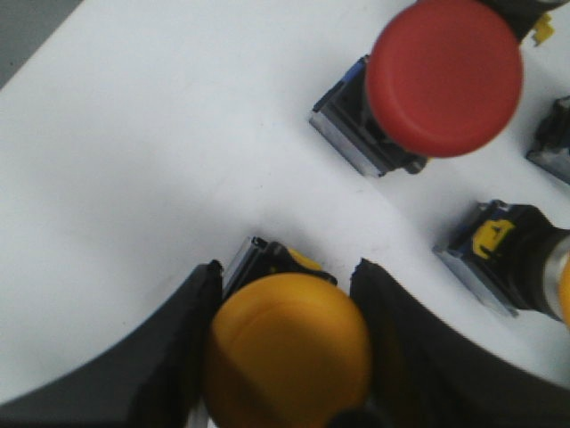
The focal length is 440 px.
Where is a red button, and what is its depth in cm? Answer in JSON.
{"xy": [443, 71], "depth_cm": 10.4}
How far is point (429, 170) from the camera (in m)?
0.182
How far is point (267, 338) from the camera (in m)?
0.098
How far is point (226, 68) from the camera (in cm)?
17.3
